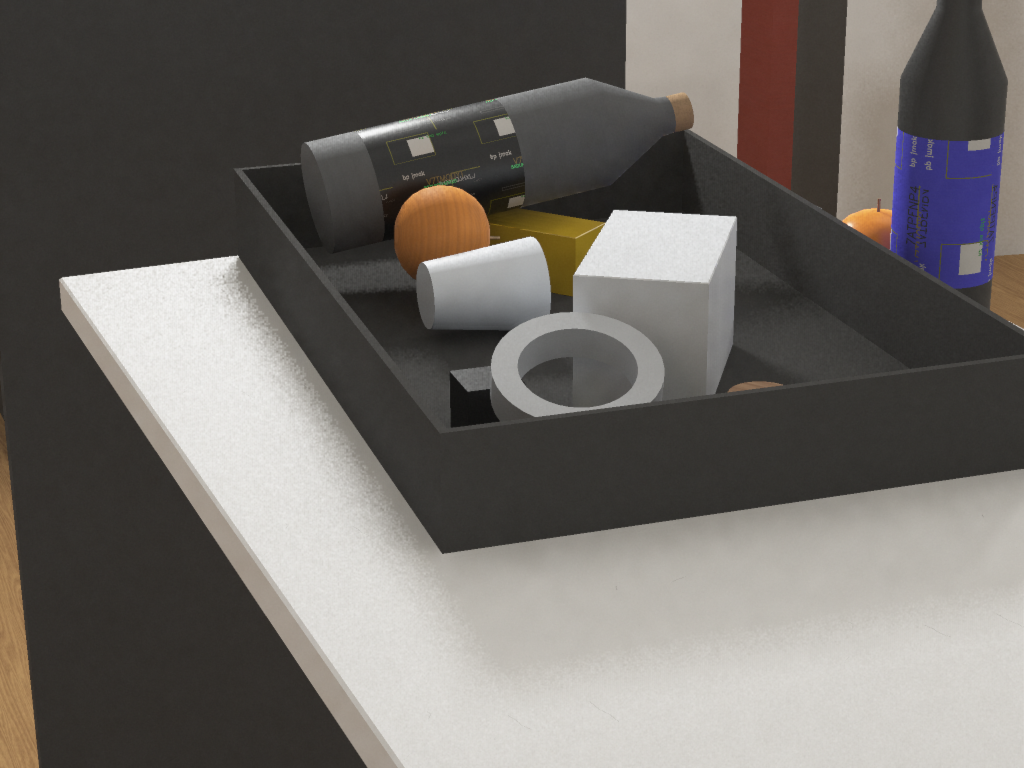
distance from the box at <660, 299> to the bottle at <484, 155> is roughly 0.30 m
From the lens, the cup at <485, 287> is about 1.51 m away.
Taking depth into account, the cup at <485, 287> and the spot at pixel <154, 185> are 0.61 m apart.
